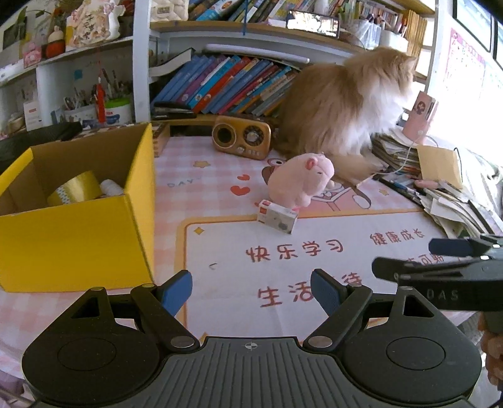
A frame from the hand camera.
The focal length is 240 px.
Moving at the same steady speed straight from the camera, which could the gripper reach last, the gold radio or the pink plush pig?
the gold radio

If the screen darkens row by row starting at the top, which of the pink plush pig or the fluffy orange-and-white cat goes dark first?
the fluffy orange-and-white cat

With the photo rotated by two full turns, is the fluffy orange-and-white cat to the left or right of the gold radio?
right

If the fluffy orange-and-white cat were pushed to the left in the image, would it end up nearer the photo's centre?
yes

